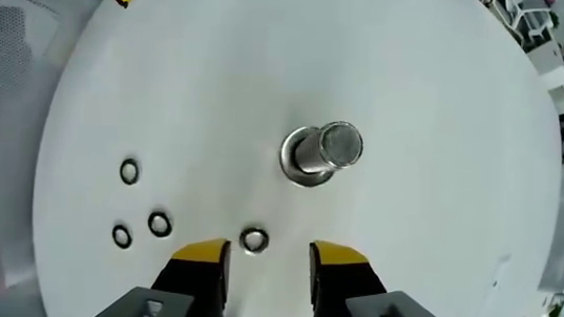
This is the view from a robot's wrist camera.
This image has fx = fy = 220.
Query: Set the gripper width for the small washer: how wide is it?
Result: about 0.018 metres
Query: How do the small washer and the large bolt compare, which is closer to the camera?
Result: the large bolt
Query: distance the small washer at (254, 239) and the large bolt at (321, 149)
Result: about 0.086 metres
